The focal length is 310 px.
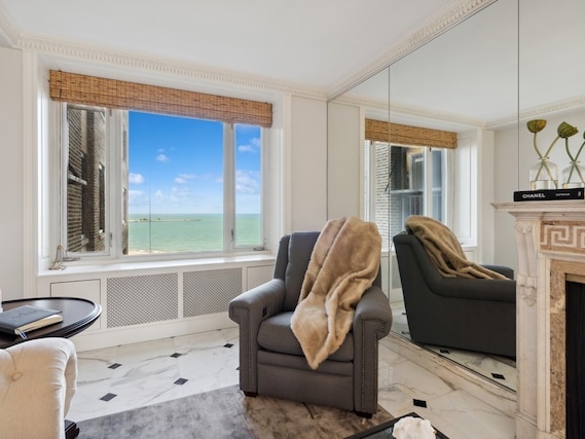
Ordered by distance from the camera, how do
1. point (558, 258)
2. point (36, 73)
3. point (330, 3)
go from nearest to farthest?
point (558, 258) < point (330, 3) < point (36, 73)

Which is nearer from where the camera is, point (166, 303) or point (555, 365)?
point (555, 365)

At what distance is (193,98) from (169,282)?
1.80 m

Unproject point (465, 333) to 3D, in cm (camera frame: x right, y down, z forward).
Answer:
(122, 80, 221)

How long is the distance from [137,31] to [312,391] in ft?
8.97

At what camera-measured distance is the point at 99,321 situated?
2.62 meters

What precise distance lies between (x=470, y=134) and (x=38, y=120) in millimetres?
3173

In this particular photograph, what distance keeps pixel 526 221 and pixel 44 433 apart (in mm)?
2050

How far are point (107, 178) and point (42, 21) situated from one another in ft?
4.25

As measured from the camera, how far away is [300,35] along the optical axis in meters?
2.38

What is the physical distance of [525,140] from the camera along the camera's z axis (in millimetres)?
1678

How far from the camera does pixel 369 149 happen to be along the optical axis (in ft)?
10.0

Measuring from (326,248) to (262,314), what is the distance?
0.69 meters

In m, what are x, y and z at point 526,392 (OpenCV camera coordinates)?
(1.16, 0.86, 1.56)

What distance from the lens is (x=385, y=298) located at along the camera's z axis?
198cm

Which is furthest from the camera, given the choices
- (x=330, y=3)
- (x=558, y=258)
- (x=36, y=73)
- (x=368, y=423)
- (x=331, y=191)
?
(x=331, y=191)

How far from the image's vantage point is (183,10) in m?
2.09

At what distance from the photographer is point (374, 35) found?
94.1 inches

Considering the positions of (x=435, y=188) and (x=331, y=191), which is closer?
(x=435, y=188)

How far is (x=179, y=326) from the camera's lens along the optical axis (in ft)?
9.52

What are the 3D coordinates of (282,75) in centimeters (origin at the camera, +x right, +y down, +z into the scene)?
(-10, -141, 309)

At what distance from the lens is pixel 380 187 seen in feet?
9.74
